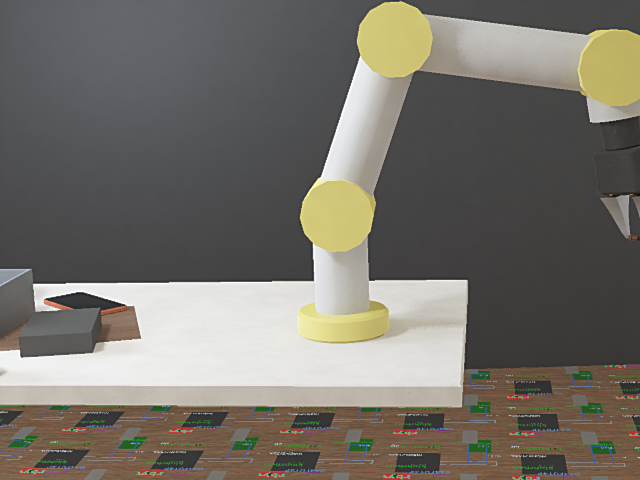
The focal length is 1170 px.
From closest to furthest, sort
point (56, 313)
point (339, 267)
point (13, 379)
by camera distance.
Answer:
point (13, 379)
point (339, 267)
point (56, 313)

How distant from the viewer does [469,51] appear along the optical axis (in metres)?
1.581

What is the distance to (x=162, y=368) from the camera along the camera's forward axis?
5.110 ft

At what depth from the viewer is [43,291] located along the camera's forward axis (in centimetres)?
206.1

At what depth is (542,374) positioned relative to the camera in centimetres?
422.3

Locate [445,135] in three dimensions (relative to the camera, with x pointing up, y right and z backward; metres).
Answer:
(0.374, 0.449, -4.169)

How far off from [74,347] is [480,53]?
696mm

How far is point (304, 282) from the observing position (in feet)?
6.718

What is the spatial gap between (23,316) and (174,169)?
241.0 centimetres

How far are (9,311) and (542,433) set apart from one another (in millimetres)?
2230

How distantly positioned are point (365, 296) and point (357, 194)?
0.158m

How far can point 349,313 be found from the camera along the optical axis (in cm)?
166.2

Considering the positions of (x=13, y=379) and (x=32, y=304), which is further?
(x=32, y=304)

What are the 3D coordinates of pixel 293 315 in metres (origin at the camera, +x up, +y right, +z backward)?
(-0.118, -0.041, -1.816)

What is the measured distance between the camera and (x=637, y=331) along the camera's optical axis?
4.276 meters

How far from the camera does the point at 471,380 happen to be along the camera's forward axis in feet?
13.736

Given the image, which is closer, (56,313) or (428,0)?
(56,313)

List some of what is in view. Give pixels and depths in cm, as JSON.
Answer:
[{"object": "box", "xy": [60, 332], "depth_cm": 164.4}]
